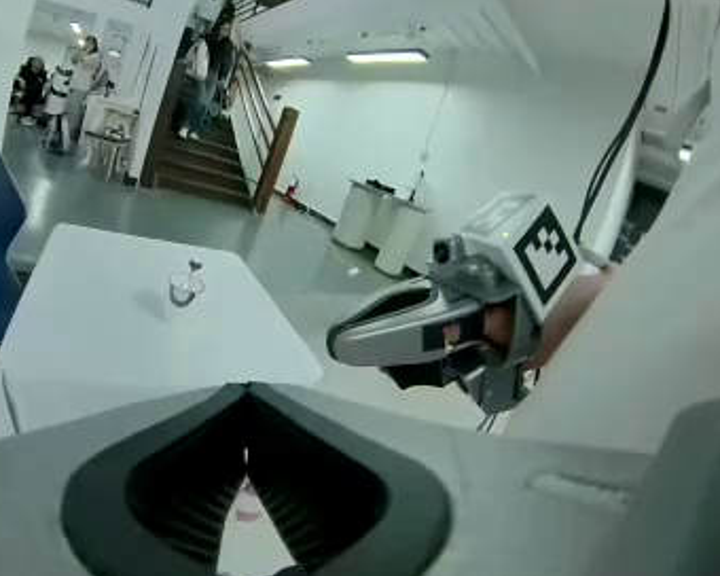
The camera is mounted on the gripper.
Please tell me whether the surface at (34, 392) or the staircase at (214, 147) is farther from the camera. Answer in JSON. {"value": "staircase at (214, 147)"}
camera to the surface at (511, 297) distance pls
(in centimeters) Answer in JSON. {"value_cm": 22.1}
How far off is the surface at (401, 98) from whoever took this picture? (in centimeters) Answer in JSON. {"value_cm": 375.9}
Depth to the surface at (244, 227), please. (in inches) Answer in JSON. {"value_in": 110.8}
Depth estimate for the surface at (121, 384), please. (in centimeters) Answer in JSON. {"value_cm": 43.0}
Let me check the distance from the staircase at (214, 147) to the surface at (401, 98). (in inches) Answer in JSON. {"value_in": 96.9}
